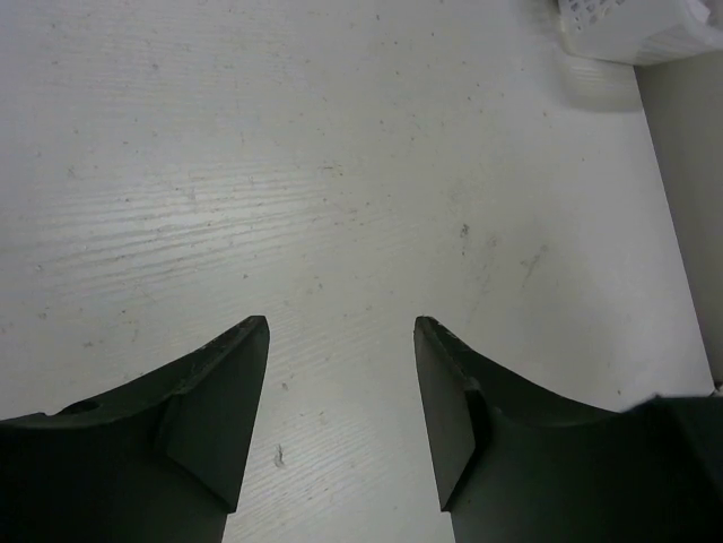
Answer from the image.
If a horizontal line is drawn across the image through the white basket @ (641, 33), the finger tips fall below it.
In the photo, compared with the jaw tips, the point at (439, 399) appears lower.
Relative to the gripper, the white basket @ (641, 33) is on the right.
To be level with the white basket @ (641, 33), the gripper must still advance 0.337 m.
